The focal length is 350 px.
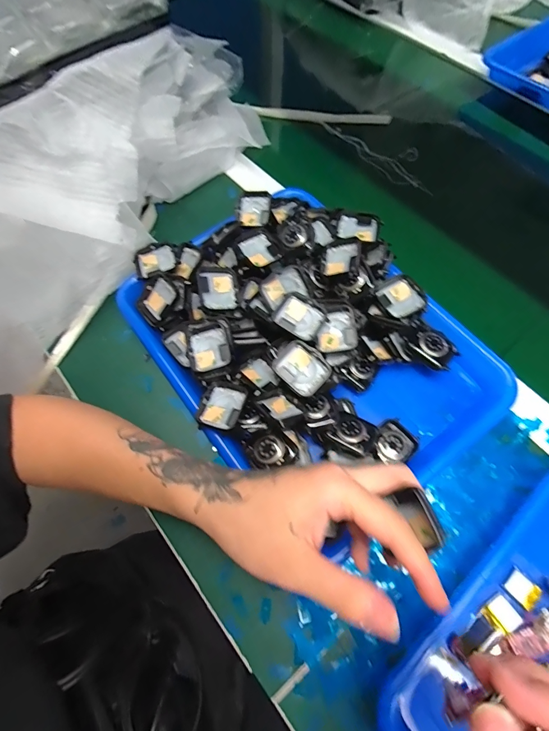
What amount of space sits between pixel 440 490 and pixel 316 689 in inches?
6.90

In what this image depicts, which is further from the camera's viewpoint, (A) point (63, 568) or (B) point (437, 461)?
(A) point (63, 568)

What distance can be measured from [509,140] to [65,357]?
2.441 feet

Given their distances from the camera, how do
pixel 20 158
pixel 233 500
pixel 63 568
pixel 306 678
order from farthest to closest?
pixel 63 568 → pixel 20 158 → pixel 306 678 → pixel 233 500

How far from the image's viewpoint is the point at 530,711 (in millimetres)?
133

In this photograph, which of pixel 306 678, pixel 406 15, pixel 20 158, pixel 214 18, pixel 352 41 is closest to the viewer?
pixel 306 678

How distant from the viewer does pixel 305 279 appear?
320 mm

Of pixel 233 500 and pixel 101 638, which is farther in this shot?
pixel 101 638

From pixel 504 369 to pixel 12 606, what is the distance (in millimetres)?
528

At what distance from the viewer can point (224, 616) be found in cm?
27.3

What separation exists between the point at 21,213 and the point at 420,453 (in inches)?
15.93

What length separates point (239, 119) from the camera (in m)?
0.43

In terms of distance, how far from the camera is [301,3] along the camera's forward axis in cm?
70.2

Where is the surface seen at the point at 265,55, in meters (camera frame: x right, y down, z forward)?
(-0.022, -0.727, 0.819)

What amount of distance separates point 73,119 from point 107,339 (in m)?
0.20

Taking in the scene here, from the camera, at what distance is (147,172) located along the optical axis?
0.39 m

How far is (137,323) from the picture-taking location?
355mm

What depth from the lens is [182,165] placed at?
41.8 centimetres

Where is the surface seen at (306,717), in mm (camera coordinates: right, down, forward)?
(23, 249, 247)

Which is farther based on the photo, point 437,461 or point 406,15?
point 406,15

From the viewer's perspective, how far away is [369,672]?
25.3 centimetres

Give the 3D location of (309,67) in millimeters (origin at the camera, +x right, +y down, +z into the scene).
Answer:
(79, -685, 802)

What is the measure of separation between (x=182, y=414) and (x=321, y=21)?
808mm
